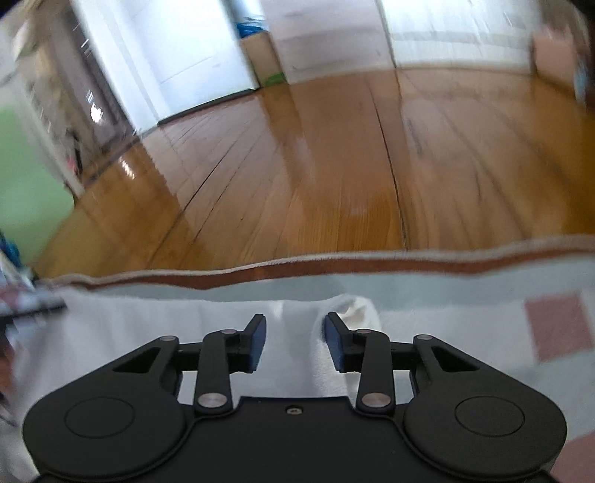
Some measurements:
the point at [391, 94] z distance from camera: 25 inches
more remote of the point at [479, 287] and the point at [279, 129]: The point at [279, 129]
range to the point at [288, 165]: 19 inches
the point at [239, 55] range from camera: 38 inches
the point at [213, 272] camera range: 13 inches
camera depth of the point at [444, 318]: 8 inches
